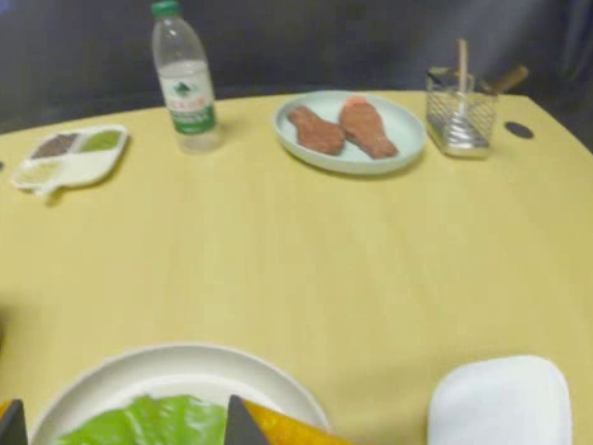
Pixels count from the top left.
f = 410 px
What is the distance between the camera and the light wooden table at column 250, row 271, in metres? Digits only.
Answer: 0.38
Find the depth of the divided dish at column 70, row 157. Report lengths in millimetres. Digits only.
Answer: 521
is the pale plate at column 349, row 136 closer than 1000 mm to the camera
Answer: Yes.
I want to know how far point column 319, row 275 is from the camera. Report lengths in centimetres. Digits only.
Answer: 39
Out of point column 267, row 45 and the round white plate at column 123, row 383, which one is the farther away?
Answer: point column 267, row 45
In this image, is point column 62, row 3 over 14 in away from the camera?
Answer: Yes.
